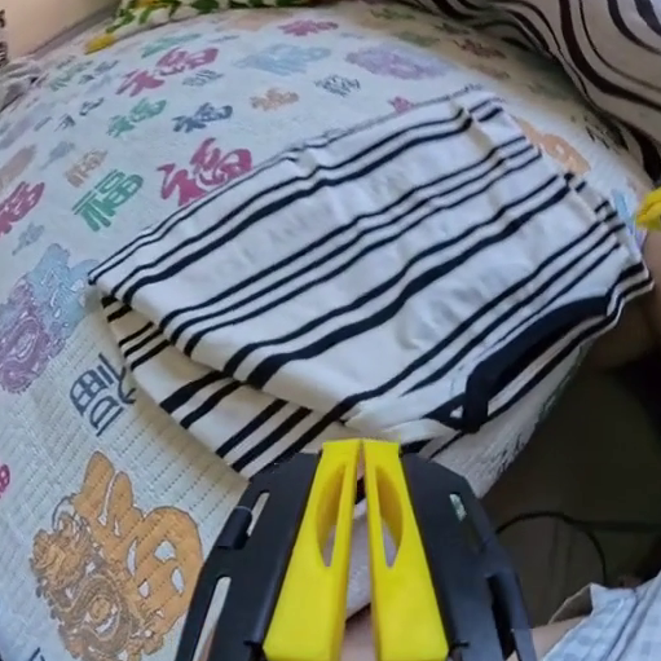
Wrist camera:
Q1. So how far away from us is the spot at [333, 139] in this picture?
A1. 19.6 in from the camera.

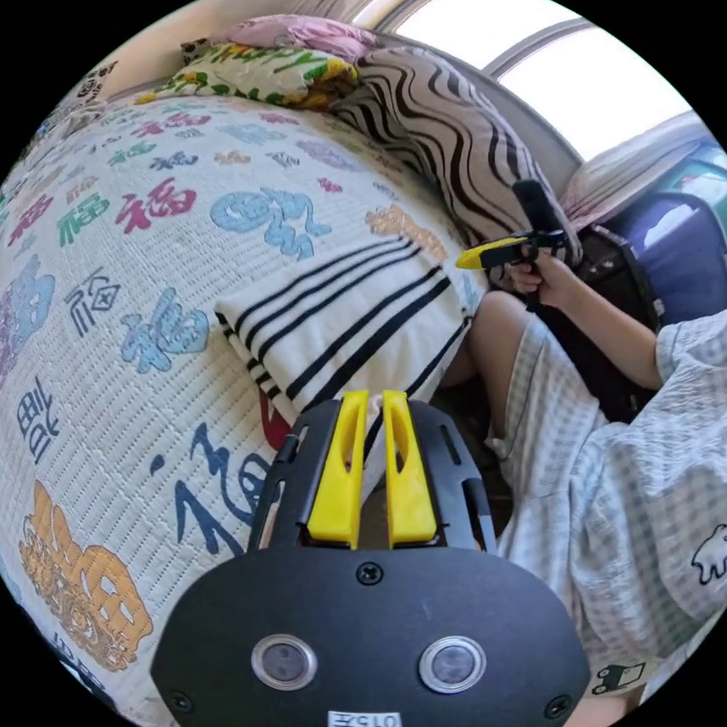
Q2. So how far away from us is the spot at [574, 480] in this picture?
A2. 9.6 in from the camera.

